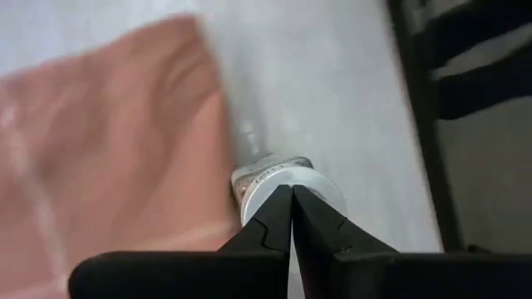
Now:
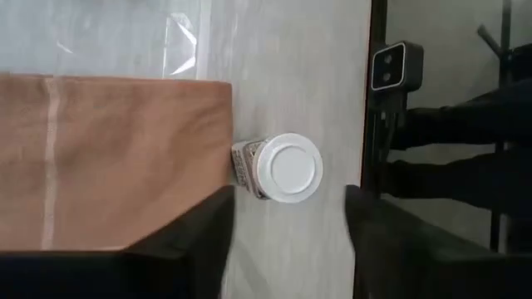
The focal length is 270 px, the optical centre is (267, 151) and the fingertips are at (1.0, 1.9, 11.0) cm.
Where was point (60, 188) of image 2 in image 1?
[53, 206]
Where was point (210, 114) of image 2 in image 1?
[181, 60]
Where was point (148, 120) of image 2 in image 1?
[114, 95]
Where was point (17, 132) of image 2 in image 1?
out of view
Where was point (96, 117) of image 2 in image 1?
[55, 112]
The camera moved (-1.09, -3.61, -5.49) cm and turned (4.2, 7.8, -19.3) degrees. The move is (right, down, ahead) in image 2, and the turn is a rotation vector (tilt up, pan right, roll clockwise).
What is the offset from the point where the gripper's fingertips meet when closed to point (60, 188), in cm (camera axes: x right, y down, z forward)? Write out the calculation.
In image 1: (53, 206)
Lens distortion: small
With the camera's turn undone = (53, 206) rotated by (-4.2, -7.8, 19.3) degrees = (-27, 144)
Disparity in x = -27 - 60 = -87 px
Pixels from centre = -27 - 267 = -294 px
Depth = (focal length · move right - pixels from centre · move ahead) / disparity = (270 · (-1.09) - (-294) · (-5.49)) / (-87) = (-294.3 - 1614.06) / (-87) = -1908.36 / (-87) = 21.9 cm
Right of the camera ≈ -17.1 cm
Down from the camera ≈ 3.0 cm
From the fingertips = (right, down, depth) - fingertips = (-17.1, 3.0, 21.9) - (1.0, 1.9, 11.0) = (-18.1, 1.1, 10.9) cm
If I closed now, would that point be between the fingertips? no
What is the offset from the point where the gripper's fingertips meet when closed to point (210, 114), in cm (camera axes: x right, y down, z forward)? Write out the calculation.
In image 1: (181, 60)
Lens distortion: small
With the camera's turn undone = (181, 60) rotated by (-4.2, -7.8, 19.3) degrees = (175, 48)
Disparity in y = 48 - 114 = -66 px
Pixels from centre = 48 - 151 = -103 px
Depth = (focal length · move down - pixels from centre · move ahead) / disparity = (270 · (-3.61) - (-103) · (-5.49)) / (-66) = (-974.7 - 565.47) / (-66) = -1540.17 / (-66) = 23.3 cm
Right of the camera = (x - centre x) · depth / focal length = (210 - 267) · 23.3 / 270 = -4.9 cm
Down from the camera = (y - centre y) · depth / focal length = (114 - 151) · 23.3 / 270 = -3.2 cm
From the fingertips = (right, down, depth) - fingertips = (-4.9, -3.2, 23.3) - (1.0, 1.9, 11.0) = (-5.9, -5.1, 12.3) cm
If I closed now, would that point be between the fingertips? no
